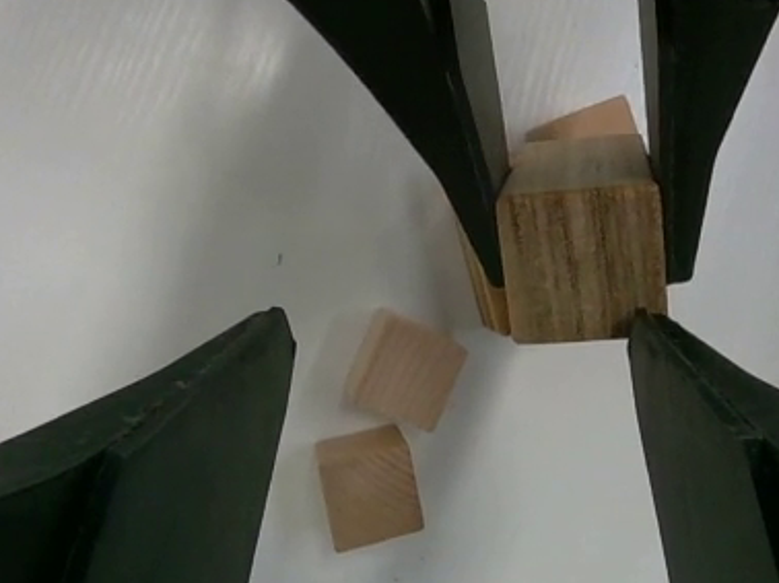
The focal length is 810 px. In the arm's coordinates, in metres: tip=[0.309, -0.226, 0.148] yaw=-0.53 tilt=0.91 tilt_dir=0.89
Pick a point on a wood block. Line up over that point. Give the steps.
Wood block: at (580, 200)
Going straight down, the gripper lands at: (398, 296)
Gap right in the picture ≈ 0.021 m
Gap up in the picture ≈ 0.024 m
Picture right, in the arm's axes = (cos(yaw), sin(yaw)) = (cos(-0.53), sin(-0.53)) = (0.863, -0.506)
Picture up, in the arm's axes = (-sin(yaw), cos(yaw)) = (0.506, 0.863)
Move = gap right · picture right + gap up · picture up = 0.021 · (0.863, -0.506) + 0.024 · (0.506, 0.863) = (0.030, 0.010) m
New position = tip + move = (0.309, -0.226) + (0.030, 0.010) = (0.339, -0.216) m
Length of the move = √(0.030² + 0.010²) = 0.032 m
Lined up to begin with (within 0.02 m)? 0.032 ≥ 0.02, so no
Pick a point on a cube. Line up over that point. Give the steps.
Cube: at (407, 367)
Going straight down, the gripper lands at: (398, 296)
Gap right in the picture ≈ 0.000 m
Gap up in the picture ≈ -0.022 m
Picture right, in the arm's axes = (cos(yaw), sin(yaw)) = (cos(-0.53), sin(-0.53)) = (0.863, -0.506)
Picture up, in the arm's axes = (-sin(yaw), cos(yaw)) = (0.506, 0.863)
Move = gap right · picture right + gap up · picture up = 0.000 · (0.863, -0.506) + (-0.022) · (0.506, 0.863) = (-0.011, -0.019) m
New position = tip + move = (0.309, -0.226) + (-0.011, -0.019) = (0.298, -0.245) m
Length of the move = √((-0.011)² + (-0.019)²) = 0.022 m
Lined up to begin with (within 0.02 m)? 0.022 ≥ 0.02, so no
